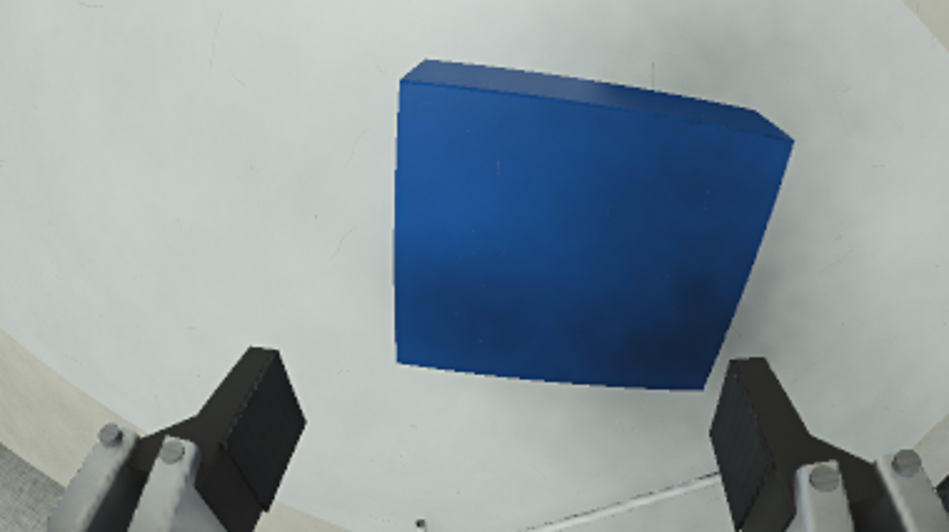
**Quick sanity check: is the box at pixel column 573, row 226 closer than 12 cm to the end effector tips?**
Yep

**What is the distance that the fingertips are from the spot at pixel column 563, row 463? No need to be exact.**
Around 20 cm

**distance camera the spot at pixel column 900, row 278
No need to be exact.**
Around 22 cm

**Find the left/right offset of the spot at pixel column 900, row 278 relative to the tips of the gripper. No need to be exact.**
Right: 18 cm

